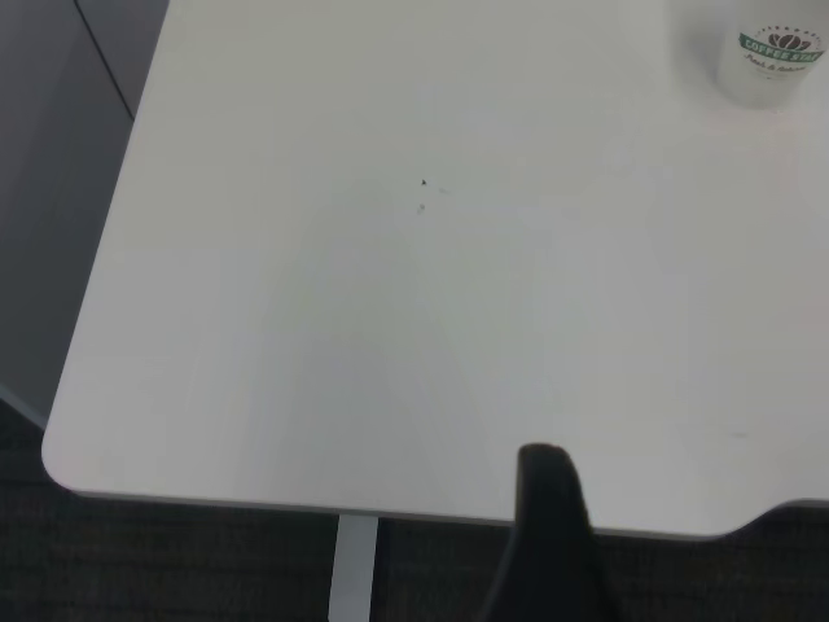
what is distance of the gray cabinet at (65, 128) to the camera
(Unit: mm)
997 mm

